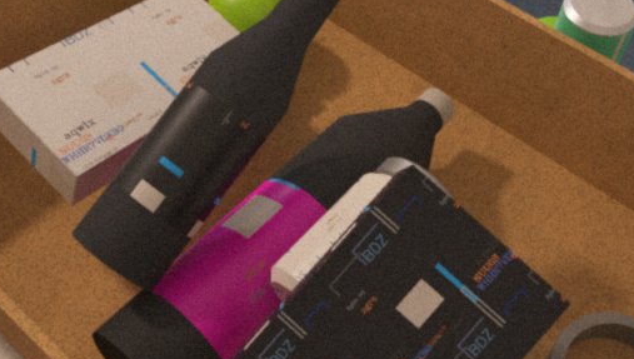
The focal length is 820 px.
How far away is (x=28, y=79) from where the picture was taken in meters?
0.540

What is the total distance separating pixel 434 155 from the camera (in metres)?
0.670

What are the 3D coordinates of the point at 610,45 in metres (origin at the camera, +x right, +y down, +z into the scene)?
(0.207, -0.095, 0.584)

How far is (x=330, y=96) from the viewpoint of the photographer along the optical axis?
0.704m

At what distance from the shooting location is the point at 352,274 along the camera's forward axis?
1.276ft

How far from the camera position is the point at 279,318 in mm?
388

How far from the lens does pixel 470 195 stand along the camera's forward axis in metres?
0.648

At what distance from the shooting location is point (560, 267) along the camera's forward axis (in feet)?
2.012

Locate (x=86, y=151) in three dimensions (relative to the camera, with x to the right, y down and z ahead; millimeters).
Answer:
(-148, -18, 523)

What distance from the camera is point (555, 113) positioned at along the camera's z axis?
2.082ft

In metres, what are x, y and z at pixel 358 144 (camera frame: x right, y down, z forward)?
(0.028, -0.024, 0.563)

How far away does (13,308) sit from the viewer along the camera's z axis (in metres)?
0.452
